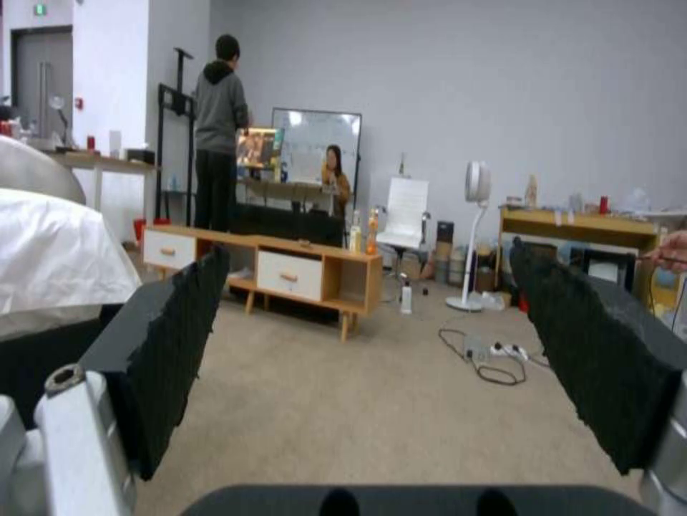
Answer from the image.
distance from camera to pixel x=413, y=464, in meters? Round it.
1.09 m.
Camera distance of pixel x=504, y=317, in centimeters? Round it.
300 cm.
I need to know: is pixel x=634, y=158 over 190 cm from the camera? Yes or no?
Yes.
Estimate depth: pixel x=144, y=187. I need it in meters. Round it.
3.66 m.
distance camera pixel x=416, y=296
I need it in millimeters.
3434 mm.
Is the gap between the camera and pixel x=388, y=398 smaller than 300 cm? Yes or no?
Yes.
